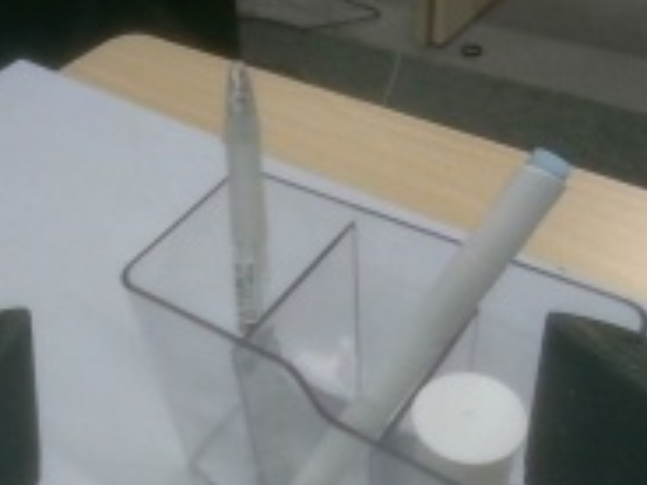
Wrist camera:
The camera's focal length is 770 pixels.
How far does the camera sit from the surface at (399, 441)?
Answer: ~19.7 cm.
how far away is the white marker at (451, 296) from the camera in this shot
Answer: ~21.2 cm.
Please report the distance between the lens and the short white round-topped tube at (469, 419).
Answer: ~18.8 cm.
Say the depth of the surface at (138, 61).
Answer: ~56.1 cm.
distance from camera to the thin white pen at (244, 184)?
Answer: ~23.9 cm.
